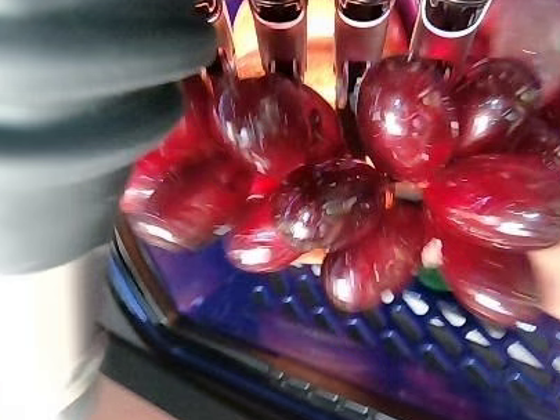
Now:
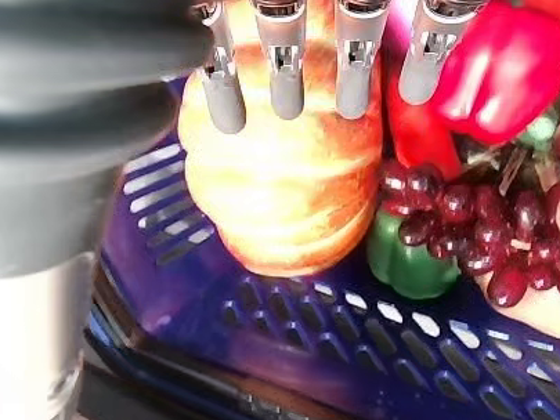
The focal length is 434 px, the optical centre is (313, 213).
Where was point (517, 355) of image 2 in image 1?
[544, 346]
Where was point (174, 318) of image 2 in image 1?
[207, 300]
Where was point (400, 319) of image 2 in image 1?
[425, 309]
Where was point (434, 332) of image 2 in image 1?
[459, 322]
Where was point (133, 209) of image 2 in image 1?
hidden
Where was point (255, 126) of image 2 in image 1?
hidden
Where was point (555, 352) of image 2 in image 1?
out of view
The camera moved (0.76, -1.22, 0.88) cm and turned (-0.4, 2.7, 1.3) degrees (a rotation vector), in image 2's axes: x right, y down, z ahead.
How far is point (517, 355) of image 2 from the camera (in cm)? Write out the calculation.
In image 1: (544, 346)
Lens distortion: small
Corrected for the turn = (544, 346) rotated by (0.4, -2.7, -1.3) degrees = (521, 335)
Shift in y = 335 - 355 = -20 px
Pixels from centre = 335 - 213 = 122 px
Depth = (focal length * move down - pixels from centre * move ahead) / shift = (434 * (-1.22) - 122 * 0.88) / (-20) = (-529.48 - 107.36) / (-20) = -636.84 / (-20) = 31.8 cm
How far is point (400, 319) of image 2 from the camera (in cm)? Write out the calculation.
In image 1: (425, 309)
Lens distortion: small
Corrected for the turn = (425, 309) rotated by (0.4, -2.7, -1.3) degrees = (405, 302)
Shift in y = 302 - 319 = -17 px
Pixels from centre = 302 - 213 = 89 px
Depth = (focal length * move down - pixels from centre * move ahead) / shift = (434 * (-1.22) - 89 * 0.88) / (-17) = (-529.48 - 78.32) / (-17) = -607.8 / (-17) = 35.8 cm
